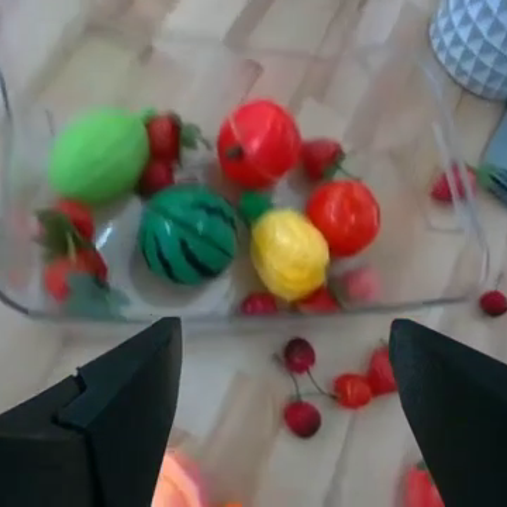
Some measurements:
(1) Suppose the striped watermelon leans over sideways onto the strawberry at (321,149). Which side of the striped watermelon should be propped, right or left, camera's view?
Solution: Right.
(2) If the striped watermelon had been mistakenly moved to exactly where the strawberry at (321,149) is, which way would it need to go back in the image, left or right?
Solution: Left.
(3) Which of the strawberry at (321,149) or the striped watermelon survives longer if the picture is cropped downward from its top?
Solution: The striped watermelon.
